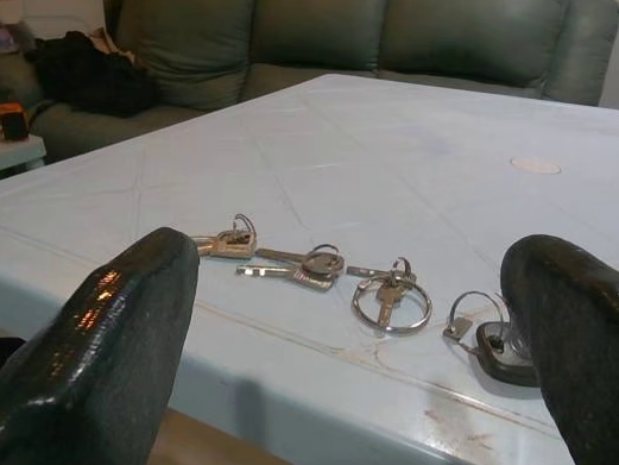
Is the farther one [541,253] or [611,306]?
[541,253]

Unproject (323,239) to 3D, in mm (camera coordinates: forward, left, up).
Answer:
(317, -9, -5)

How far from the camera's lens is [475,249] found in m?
0.320

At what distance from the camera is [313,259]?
0.933ft

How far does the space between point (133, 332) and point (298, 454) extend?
15.1 centimetres

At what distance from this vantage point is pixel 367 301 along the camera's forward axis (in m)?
0.259

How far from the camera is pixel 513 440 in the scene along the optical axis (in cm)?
18.8

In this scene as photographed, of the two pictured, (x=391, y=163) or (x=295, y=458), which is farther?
(x=391, y=163)

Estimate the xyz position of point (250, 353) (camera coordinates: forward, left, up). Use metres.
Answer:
(0.222, 0.027, -0.056)

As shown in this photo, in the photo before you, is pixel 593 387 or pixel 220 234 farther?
pixel 220 234

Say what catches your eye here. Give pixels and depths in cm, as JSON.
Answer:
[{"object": "dark fob", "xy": [497, 345], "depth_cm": 22.4}, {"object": "desk", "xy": [408, 149], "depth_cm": 51.8}, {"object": "keys", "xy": [313, 263], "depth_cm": 28.2}]

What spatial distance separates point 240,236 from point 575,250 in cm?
23.4

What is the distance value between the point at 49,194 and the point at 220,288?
0.182 m

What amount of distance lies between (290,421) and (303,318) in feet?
0.195

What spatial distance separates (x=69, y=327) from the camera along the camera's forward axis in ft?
0.208

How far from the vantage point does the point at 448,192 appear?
0.413 m

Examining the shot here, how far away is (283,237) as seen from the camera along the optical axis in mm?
317

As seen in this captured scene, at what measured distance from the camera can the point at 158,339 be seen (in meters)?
0.080
